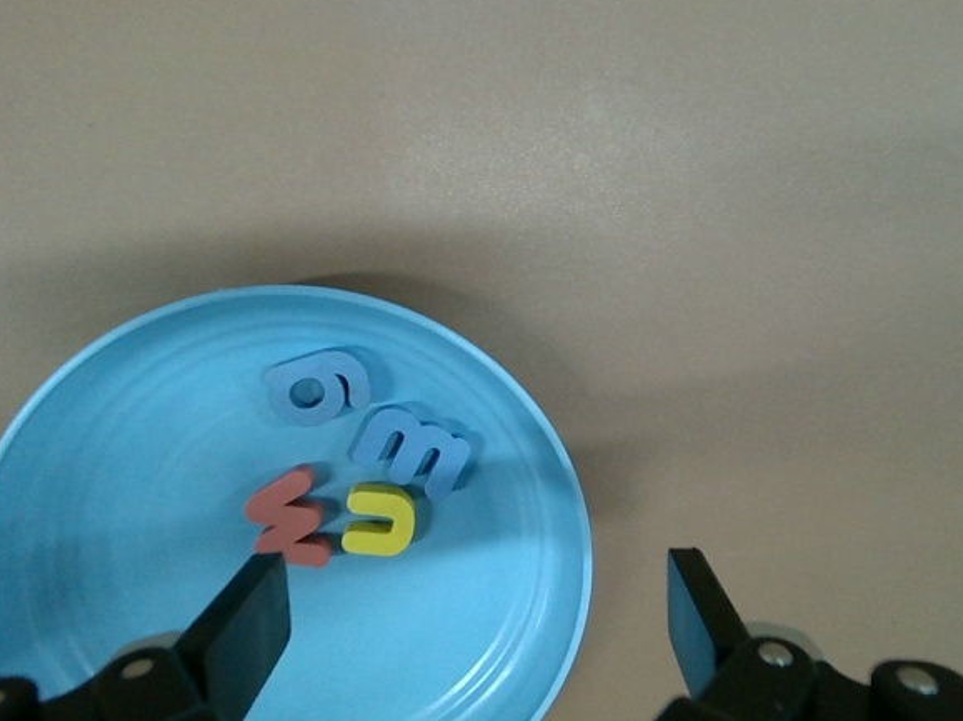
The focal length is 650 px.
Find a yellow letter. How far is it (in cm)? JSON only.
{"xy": [385, 520], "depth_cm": 23.1}
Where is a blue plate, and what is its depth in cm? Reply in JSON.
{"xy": [152, 422], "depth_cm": 21.4}
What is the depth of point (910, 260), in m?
0.243
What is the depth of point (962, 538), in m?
0.263
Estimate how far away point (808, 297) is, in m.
0.241
